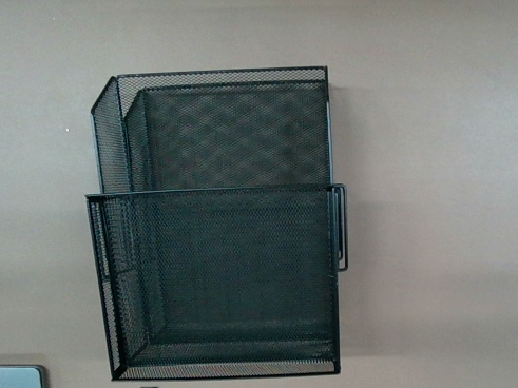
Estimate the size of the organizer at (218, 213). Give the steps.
Actual size ≈ 37.8 cm
Edges: (211, 72), (223, 376)
Apparent size = sqrt((223 - 211)^2 + (376 - 72)^2) = 304 px
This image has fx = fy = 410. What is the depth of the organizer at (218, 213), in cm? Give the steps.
Distance = focal length * actual size / apparent size = 410 * 37.8 / 304 = 51.0 cm
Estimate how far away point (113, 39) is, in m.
0.521
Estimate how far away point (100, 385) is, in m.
0.600
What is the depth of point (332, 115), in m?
0.534
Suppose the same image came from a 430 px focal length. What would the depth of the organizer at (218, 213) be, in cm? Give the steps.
Distance = focal length * actual size / apparent size = 430 * 37.8 / 304 = 53.5 cm
